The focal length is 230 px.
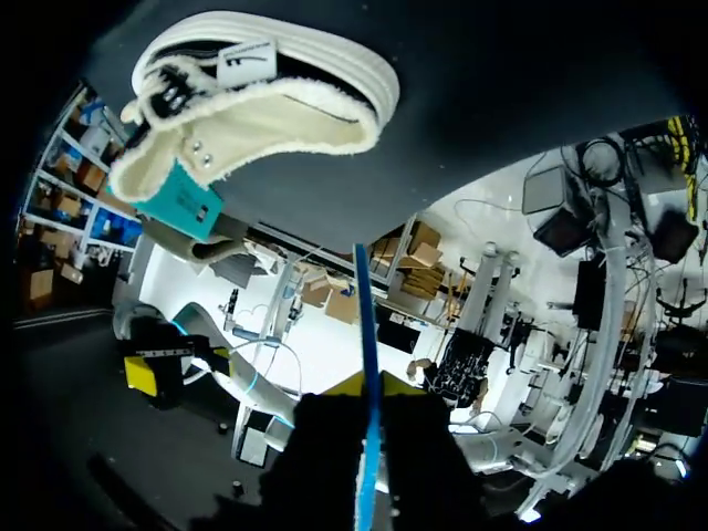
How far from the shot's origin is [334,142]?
0.466 ft

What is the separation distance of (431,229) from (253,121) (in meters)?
1.959

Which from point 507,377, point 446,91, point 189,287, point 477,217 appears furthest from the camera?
point 507,377

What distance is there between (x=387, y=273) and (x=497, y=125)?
1372 millimetres

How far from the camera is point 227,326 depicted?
5.545ft

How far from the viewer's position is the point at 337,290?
73.07 inches

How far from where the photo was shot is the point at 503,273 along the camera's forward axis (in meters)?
1.748

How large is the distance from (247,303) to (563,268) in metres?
3.805

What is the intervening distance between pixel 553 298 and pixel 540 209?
2174 mm

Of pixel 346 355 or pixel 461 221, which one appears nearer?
pixel 461 221

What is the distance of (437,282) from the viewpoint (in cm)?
299.7

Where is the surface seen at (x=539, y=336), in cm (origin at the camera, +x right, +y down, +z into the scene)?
(307.3, 97.4, 328.9)

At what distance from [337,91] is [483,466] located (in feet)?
2.551

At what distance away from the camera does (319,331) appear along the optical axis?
3182mm

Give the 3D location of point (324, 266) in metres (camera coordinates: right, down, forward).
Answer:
(-0.276, -0.105, 1.427)

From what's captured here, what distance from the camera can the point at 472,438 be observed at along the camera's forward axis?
477 mm

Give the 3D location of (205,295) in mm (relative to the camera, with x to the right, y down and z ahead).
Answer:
(-2504, 199, 2905)

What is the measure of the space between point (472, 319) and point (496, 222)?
0.748 meters

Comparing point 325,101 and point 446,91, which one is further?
point 325,101

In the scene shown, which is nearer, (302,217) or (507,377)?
(302,217)

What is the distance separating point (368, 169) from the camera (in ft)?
0.780

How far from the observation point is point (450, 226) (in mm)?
1770

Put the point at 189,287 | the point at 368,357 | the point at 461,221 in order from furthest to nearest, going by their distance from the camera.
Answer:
1. the point at 189,287
2. the point at 461,221
3. the point at 368,357
